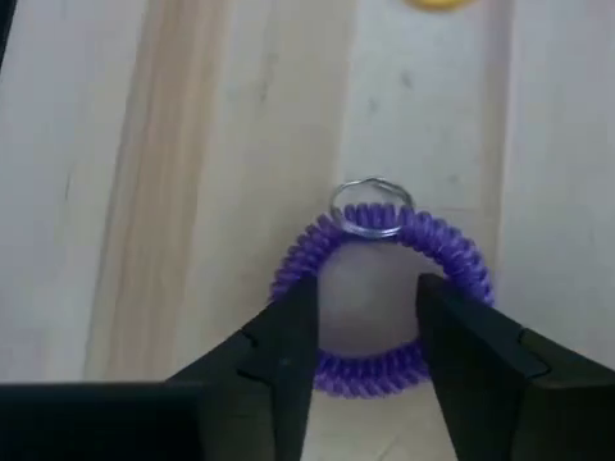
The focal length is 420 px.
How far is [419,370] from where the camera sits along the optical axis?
92 millimetres

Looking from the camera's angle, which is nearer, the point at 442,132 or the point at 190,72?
the point at 442,132

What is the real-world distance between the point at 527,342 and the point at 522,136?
0.174ft

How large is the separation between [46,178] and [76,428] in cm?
12.7

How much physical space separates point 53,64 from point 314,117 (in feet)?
0.32

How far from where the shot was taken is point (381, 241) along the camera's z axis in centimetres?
9.7

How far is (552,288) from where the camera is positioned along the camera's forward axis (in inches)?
3.58

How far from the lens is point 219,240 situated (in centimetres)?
11.8

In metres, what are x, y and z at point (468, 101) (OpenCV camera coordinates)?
(0.040, -0.032, 0.102)

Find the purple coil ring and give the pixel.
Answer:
(378, 301)

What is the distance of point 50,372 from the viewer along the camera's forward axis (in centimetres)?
13.0

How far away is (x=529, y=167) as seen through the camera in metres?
0.10

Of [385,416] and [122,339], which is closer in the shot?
[385,416]

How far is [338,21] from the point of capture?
115mm

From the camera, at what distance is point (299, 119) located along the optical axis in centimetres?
11.5

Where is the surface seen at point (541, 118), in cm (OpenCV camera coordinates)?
(5.6, -2.7, 9.6)

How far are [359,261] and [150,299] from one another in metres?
0.06
